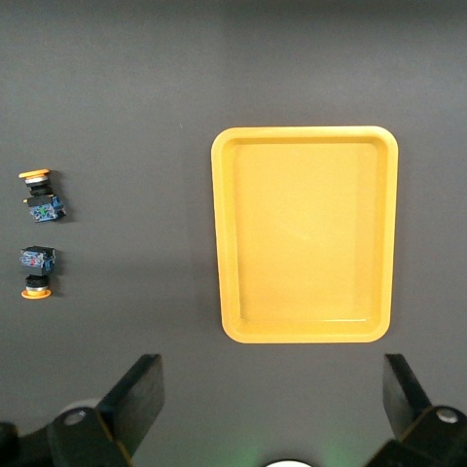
Width across the yellow tray seen at (305, 233), please. Report lengths in millimeters. Answer in a sentence.
Answer: It's about 265 mm across.
What's the range from the camera to the yellow-capped buttons seen at (40, 195) in millimeters? Tell me briefly.
Answer: 561 mm or so.
